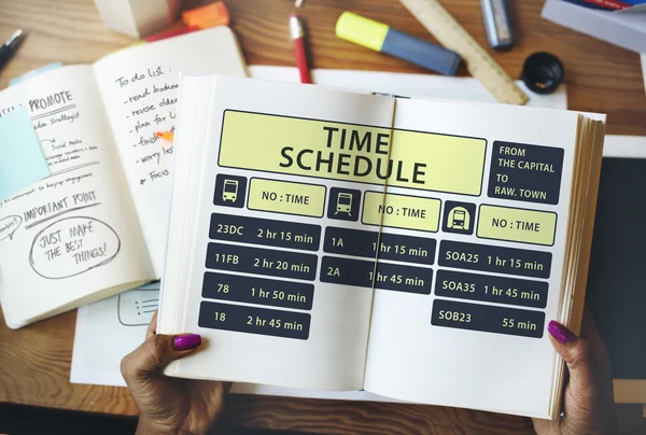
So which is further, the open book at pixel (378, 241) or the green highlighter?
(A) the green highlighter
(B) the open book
(A) the green highlighter
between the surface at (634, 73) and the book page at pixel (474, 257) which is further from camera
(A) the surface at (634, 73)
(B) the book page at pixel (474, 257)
(A) the surface at (634, 73)
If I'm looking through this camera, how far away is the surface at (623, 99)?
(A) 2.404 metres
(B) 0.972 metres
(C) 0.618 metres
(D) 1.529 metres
(C) 0.618 metres
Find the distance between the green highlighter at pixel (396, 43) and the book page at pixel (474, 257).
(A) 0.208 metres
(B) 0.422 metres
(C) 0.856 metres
(A) 0.208 metres
